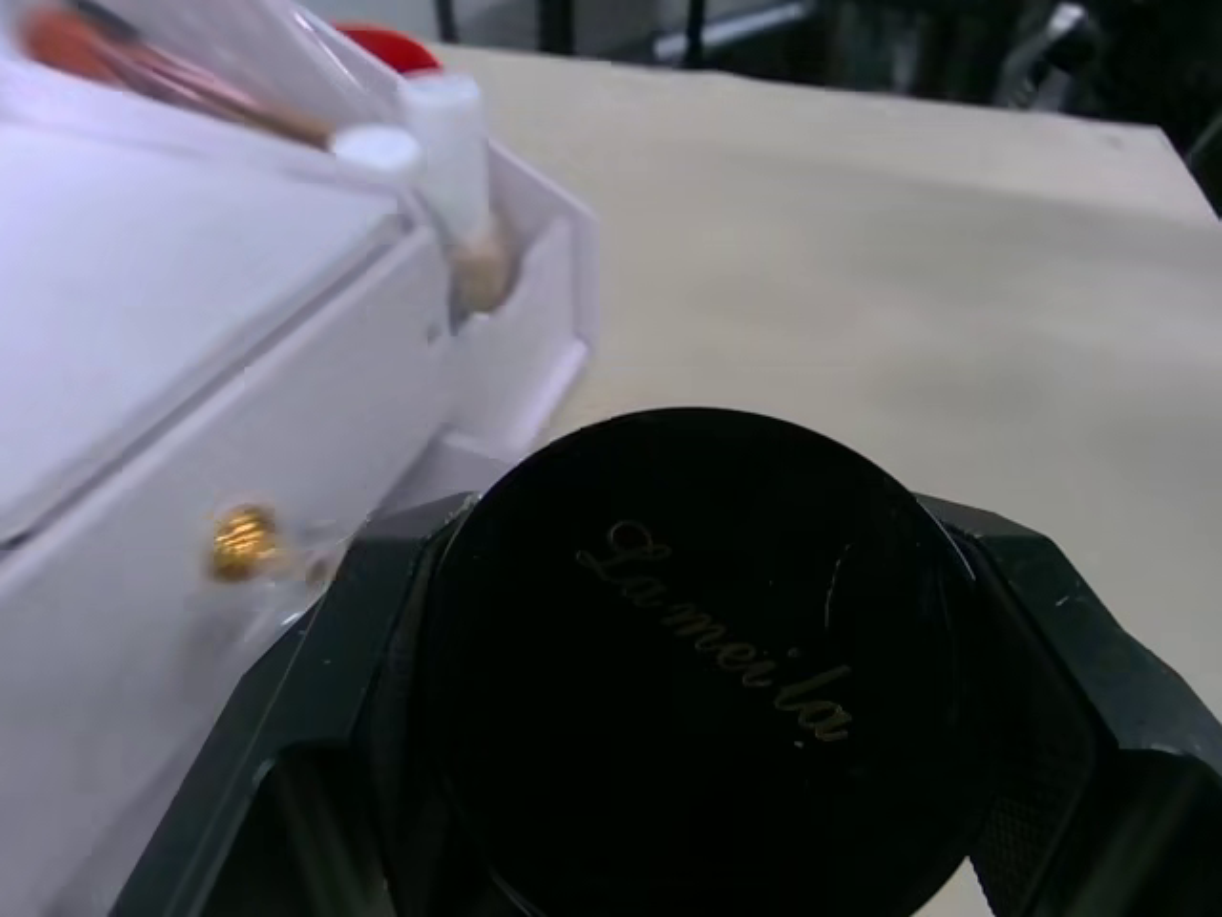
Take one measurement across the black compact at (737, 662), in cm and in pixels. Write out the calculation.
Actual span ~ 7.4 cm
Edge pixels: (260, 662), (1159, 662)
Span in the image = 1159 - 260 = 899 px
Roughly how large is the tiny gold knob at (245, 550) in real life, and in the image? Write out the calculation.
Actual span ~ 1.2 cm
Edge pixels: (245, 507), (245, 579)
Span in the image = 579 - 507 = 72 px
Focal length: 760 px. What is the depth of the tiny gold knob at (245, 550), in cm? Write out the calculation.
Depth = focal length * actual span / span in the image = 760 * 1.2 / 72 = 12.7 cm
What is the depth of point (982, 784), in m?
0.064
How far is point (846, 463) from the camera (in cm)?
7.8
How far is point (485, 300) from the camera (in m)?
0.237
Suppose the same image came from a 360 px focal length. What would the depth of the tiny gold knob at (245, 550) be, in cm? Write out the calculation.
Depth = focal length * actual span / span in the image = 360 * 1.2 / 72 = 6.0 cm
